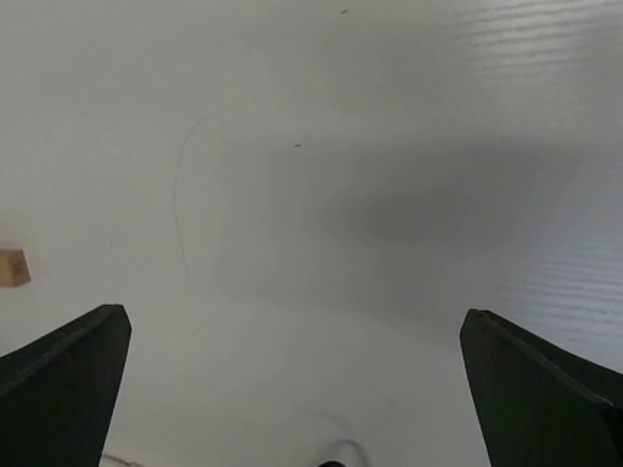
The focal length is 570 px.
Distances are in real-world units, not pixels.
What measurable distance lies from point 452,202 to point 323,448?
0.170m

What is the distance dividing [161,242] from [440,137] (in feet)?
0.591

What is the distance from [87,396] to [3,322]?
1.234 feet

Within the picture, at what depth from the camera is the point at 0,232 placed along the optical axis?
0.411 m

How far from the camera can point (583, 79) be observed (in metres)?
0.225

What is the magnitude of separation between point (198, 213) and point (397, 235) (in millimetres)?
117

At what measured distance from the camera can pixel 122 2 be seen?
30.8cm

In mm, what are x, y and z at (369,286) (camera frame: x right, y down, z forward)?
(29, 27, 291)

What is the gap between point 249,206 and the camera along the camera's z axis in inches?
12.21

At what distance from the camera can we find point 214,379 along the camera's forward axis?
358mm

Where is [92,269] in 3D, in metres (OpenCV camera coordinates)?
(-0.147, 0.024, 0.378)

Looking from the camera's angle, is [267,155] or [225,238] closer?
[267,155]

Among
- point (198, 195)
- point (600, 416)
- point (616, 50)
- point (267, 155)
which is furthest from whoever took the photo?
point (198, 195)

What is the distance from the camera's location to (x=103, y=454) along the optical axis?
432 millimetres

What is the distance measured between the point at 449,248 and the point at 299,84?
10.6cm

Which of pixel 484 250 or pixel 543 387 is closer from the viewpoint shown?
pixel 543 387

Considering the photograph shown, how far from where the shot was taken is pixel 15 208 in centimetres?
39.6

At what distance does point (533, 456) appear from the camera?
0.105 meters

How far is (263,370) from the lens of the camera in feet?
1.108

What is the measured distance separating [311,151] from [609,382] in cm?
20.7

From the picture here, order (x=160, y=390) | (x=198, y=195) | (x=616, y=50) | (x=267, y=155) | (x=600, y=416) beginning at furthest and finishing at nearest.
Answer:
(x=160, y=390) → (x=198, y=195) → (x=267, y=155) → (x=616, y=50) → (x=600, y=416)

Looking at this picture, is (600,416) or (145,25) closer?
(600,416)

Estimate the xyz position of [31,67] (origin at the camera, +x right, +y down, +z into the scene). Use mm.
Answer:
(-175, -104, 351)
